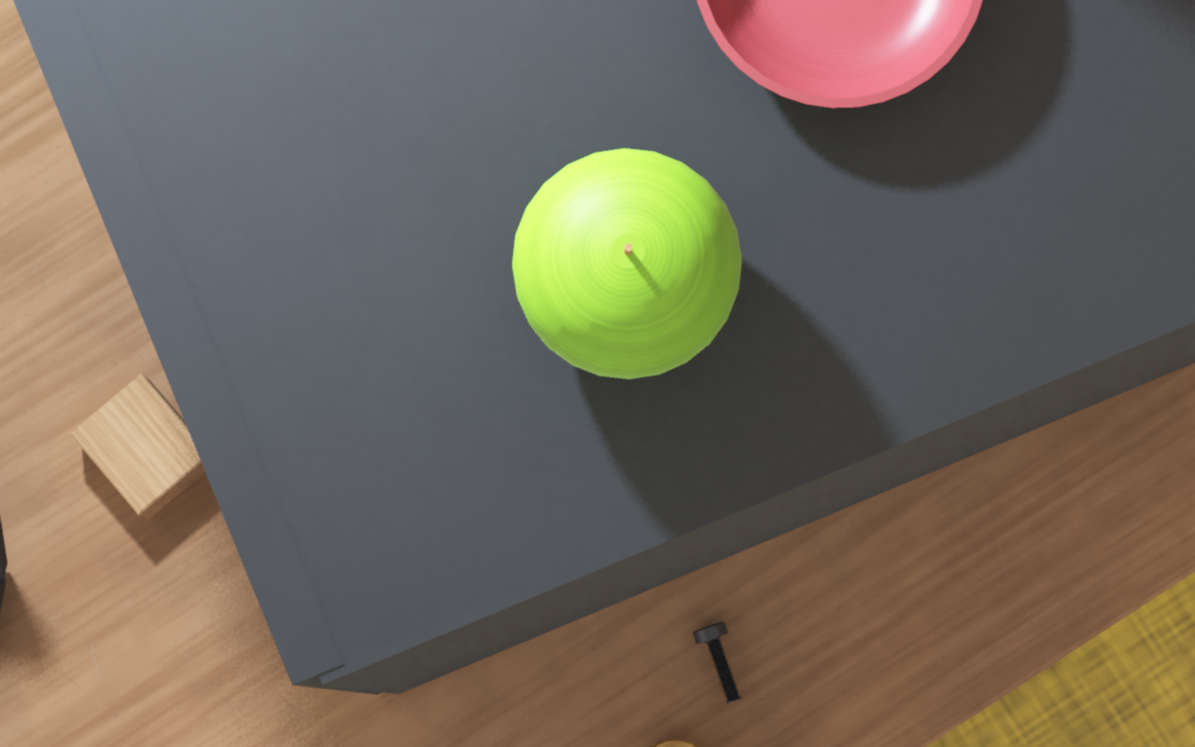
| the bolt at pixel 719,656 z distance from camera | 1.7 meters |
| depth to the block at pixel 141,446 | 1.7 meters |
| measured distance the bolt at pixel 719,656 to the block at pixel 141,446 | 0.3 meters |
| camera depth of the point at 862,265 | 1.2 meters |
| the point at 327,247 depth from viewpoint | 1.2 meters |
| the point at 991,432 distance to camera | 1.5 meters |
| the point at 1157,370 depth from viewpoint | 1.6 meters |
